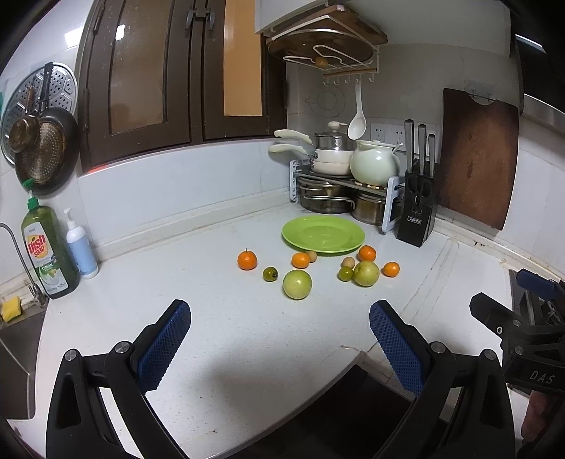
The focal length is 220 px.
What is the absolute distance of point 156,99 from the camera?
48.0 centimetres

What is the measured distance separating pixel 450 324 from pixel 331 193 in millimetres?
535

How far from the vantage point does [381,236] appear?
57.7 cm

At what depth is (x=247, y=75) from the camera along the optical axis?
0.63m

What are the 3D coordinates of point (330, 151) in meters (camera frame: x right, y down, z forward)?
(0.167, -0.292, 0.662)

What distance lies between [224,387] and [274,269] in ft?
0.78

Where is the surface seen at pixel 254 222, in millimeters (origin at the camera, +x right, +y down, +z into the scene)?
(-81, -55, 680)

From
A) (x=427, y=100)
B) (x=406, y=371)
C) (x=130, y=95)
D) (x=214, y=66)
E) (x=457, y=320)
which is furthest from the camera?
(x=214, y=66)

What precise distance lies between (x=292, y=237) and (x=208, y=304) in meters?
0.28

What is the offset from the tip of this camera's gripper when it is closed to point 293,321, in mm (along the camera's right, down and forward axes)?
(21, 92, 193)

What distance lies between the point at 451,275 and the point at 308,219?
0.43m

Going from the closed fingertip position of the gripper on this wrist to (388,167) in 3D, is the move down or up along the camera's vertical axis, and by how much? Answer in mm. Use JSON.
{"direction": "up", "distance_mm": 234}

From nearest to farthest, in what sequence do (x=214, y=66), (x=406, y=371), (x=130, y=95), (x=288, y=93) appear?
(x=406, y=371) < (x=130, y=95) < (x=214, y=66) < (x=288, y=93)

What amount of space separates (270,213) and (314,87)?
0.52m

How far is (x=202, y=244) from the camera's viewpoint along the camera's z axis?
1.809 feet

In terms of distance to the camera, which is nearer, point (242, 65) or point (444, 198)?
point (444, 198)

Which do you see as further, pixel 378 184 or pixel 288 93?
pixel 288 93

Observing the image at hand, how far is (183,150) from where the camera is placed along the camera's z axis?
0.54 meters

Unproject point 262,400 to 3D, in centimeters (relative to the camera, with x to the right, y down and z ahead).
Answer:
(-2.0, 18.9, 20.6)

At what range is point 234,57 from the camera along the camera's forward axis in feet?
1.85

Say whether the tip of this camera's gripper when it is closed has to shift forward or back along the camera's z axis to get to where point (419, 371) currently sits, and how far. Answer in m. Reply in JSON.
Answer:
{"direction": "back", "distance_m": 0.075}

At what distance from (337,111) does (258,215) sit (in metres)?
0.49

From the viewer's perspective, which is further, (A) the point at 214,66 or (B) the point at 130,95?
(A) the point at 214,66

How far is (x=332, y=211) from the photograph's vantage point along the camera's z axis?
731 mm

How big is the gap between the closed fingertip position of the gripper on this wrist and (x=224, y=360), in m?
0.20

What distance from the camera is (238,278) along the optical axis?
42.5 centimetres

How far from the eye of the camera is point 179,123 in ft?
1.82
